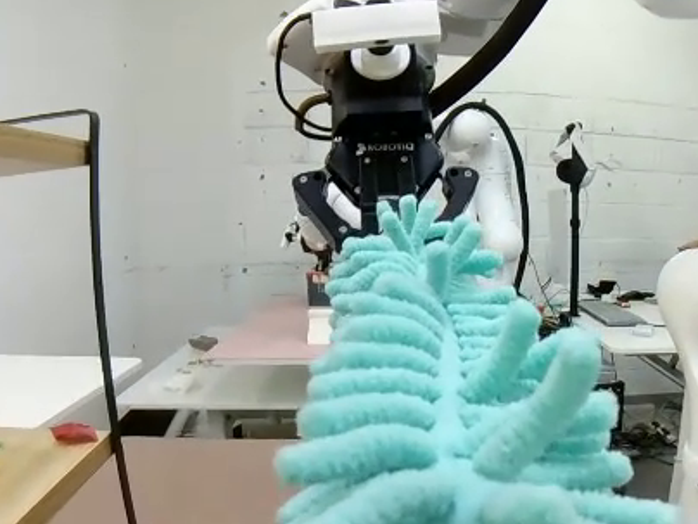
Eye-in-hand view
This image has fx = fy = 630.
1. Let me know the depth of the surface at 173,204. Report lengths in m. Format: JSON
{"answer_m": 3.366}
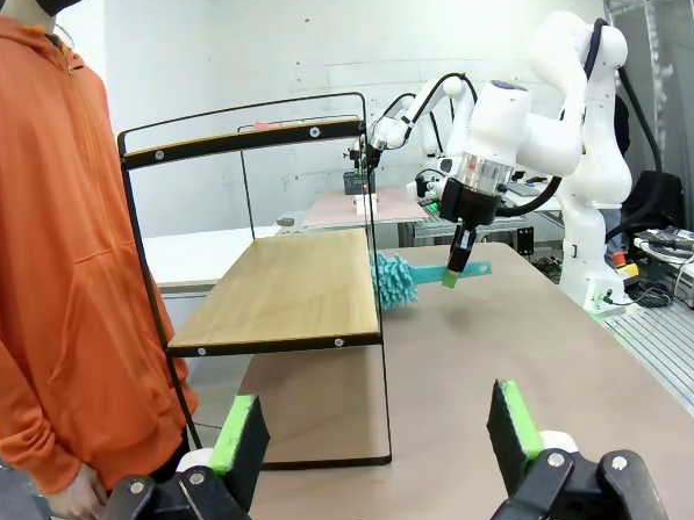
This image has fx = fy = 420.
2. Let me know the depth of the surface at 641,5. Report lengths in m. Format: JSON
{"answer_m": 2.684}
